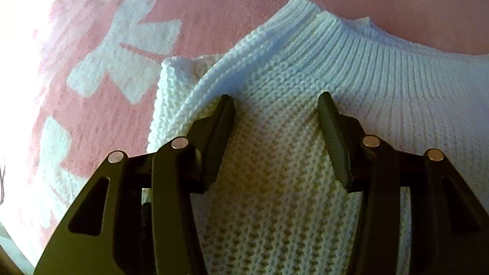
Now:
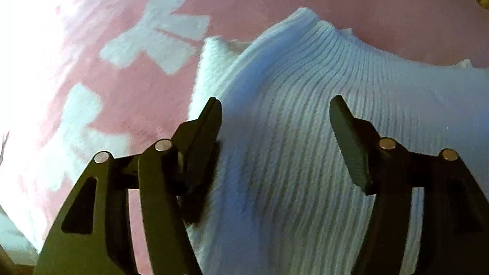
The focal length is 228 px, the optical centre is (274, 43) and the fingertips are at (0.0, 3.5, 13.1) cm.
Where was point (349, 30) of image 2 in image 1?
[365, 20]
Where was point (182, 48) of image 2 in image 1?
[148, 67]
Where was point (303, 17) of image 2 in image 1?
[297, 9]
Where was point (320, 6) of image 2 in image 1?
out of view
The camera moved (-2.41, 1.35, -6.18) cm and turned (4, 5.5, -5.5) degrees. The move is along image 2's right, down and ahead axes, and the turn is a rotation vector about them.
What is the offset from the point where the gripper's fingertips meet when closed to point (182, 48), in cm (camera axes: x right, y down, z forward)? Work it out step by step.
In image 1: (148, 67)
Lens distortion: too large to triangulate
Estimated depth ≈ 20.3 cm
Right of the camera ≈ -8.6 cm
Down from the camera ≈ 0.5 cm
Offset = (right, down, depth) − fingertips = (-8.6, 0.5, 20.3) − (0.0, 3.5, 13.1) = (-8.6, -3.0, 7.2) cm
Would closing now pinch that exact spot? no
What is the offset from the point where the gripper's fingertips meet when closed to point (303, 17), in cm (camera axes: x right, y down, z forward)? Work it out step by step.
In image 1: (297, 9)
Lens distortion: small
With the camera's turn undone = (297, 9) rotated by (-4, -5.5, 5.5) degrees = (277, 27)
Parallax in x = 277 − 303 = -26 px
Pixels from centre = 277 − 274 = 3 px
Depth = (focal length × move right − pixels from centre × move ahead) ÷ parallax = (228 × (-2.41) − 3 × (-6.18)) ÷ (-26) = (-549.48 − (-18.54)) ÷ (-26) = -530.94 ÷ (-26) = 20.4 cm
Right of the camera = (x − centre x) × depth ÷ focal length = (303 − 274) × 20.4 ÷ 228 = 2.6 cm
Down from the camera = (y − centre y) × depth ÷ focal length = (17 − 43) × 20.4 ÷ 228 = -2.3 cm
Offset = (right, down, depth) − fingertips = (2.6, -2.3, 20.4) − (0.0, 3.5, 13.1) = (2.6, -5.8, 7.3) cm
Would closing now pinch that exact spot? no
